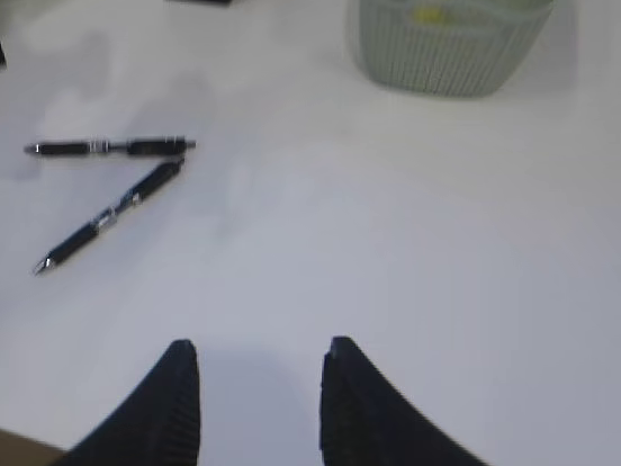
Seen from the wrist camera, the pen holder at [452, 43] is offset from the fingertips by 16.0 cm right.
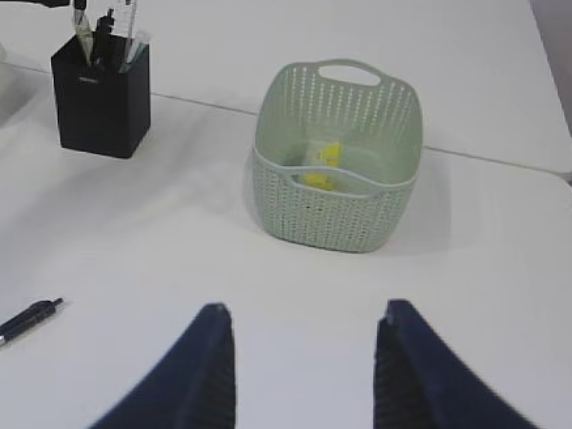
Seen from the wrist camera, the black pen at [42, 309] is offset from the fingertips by 19.4 cm left.
